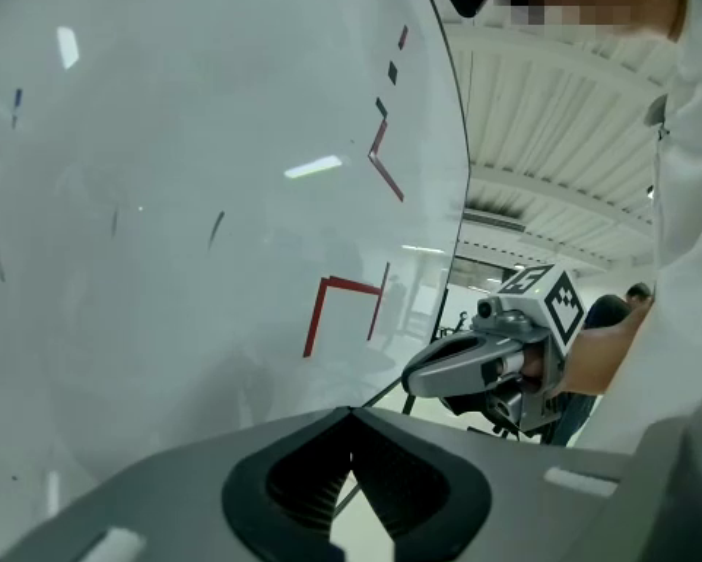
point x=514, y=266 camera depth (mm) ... 4078
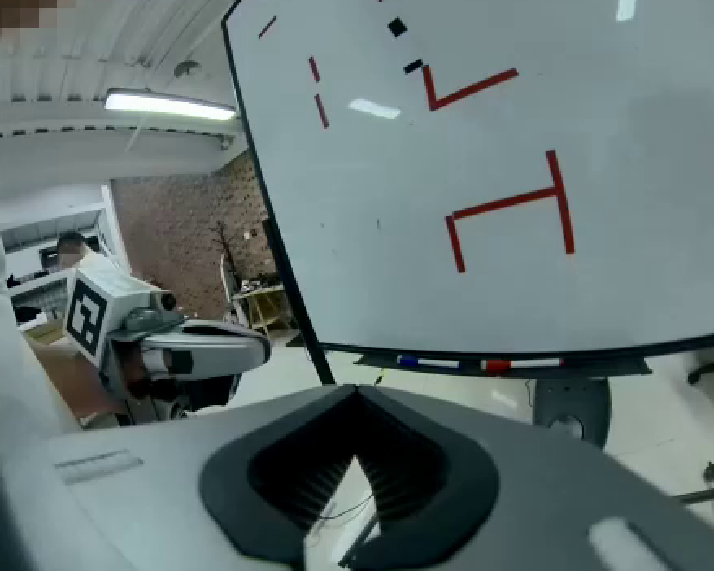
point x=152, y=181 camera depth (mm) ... 3439
